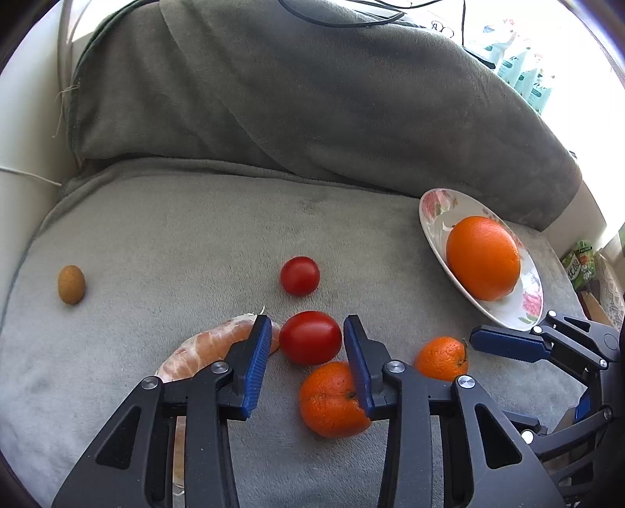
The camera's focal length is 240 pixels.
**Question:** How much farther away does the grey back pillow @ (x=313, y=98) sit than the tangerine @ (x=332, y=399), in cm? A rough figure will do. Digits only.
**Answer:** 8

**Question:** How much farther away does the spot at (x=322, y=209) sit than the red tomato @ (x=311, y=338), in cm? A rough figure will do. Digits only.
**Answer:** 10

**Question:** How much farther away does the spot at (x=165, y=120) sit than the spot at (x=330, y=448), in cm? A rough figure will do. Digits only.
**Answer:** 7

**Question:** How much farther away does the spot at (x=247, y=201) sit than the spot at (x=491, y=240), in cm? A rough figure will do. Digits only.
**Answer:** 6

